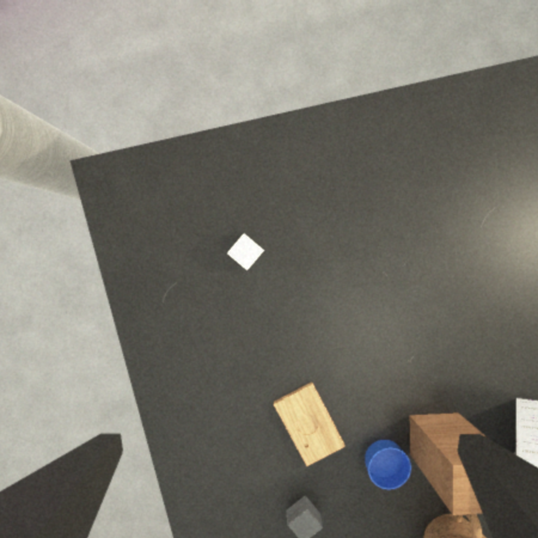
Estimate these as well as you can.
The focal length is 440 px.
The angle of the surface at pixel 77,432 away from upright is 90°.
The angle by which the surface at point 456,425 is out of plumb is 0°.
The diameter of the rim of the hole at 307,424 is 1.0 inches.
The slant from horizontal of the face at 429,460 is 90°.
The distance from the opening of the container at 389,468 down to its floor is 0.8 inches.
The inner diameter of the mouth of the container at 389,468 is 1.8 inches.
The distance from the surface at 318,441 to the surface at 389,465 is 3.5 inches.
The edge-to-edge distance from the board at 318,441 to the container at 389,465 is 1.1 inches.
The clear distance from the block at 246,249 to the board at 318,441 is 5.8 inches.
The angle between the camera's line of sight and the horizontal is 88°.
